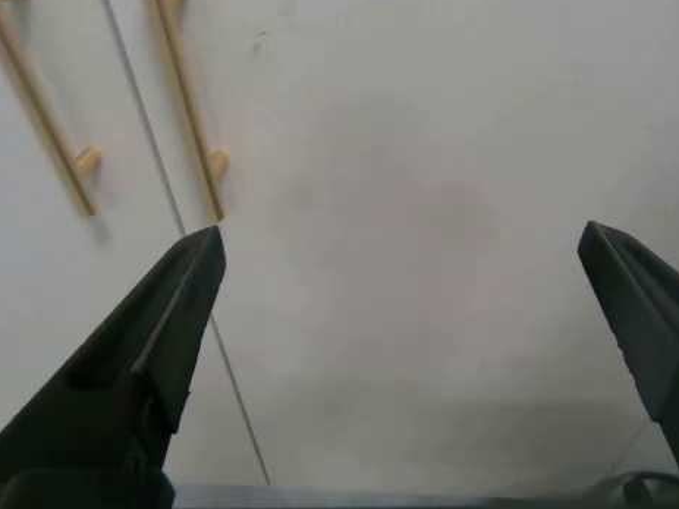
Estimate the distance between the camera and the point at (401, 184).
roughly 289mm
How far from the camera would you say the point at (632, 467) is?
roughly 538mm
Camera distance of the point at (537, 392)?
roughly 433mm
Camera distance of the point at (305, 468)?
roughly 574mm
Please tell me the depth of the point at (492, 96) as seen from the camera.
roughly 246mm
Camera-to-point at (549, 65) range?
roughly 232mm
